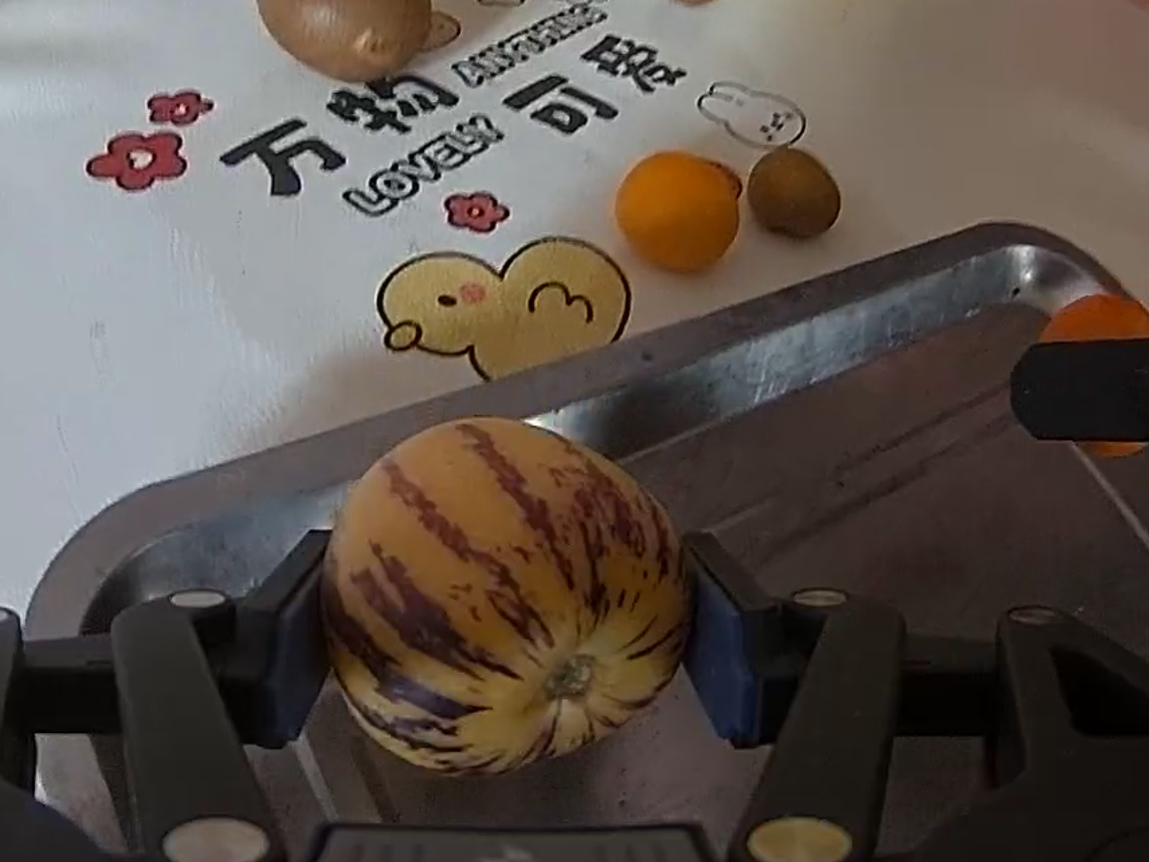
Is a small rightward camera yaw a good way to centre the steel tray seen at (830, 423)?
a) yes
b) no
a

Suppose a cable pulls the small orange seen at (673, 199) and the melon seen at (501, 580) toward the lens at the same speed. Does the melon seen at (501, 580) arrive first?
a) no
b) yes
b

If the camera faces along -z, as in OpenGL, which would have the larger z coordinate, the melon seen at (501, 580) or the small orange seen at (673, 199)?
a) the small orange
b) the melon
b

